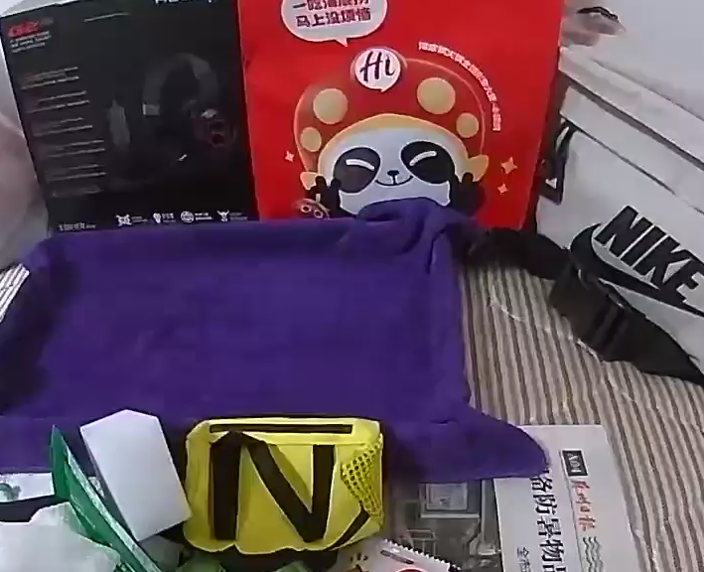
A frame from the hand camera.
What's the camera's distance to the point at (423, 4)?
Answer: Looks like 40.9 cm.
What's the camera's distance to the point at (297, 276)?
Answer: Looks like 48.7 cm.
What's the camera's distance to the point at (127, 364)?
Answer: Looks like 41.6 cm.
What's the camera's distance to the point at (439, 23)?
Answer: Looks like 41.6 cm.
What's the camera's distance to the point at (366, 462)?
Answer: Looks like 29.4 cm.
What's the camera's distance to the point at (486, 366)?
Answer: Looks like 41.2 cm.
